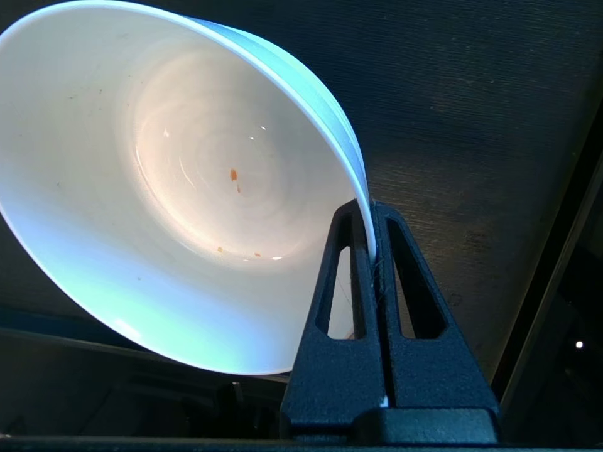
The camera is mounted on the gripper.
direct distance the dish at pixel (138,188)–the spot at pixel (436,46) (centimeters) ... 13.6
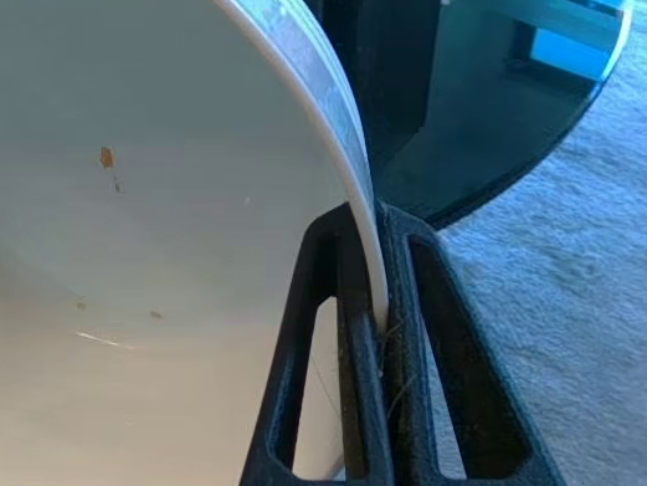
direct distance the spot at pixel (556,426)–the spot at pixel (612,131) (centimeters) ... 57.7
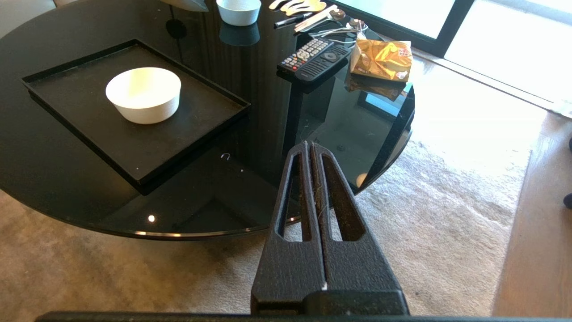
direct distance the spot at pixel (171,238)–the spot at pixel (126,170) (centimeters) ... 13.8
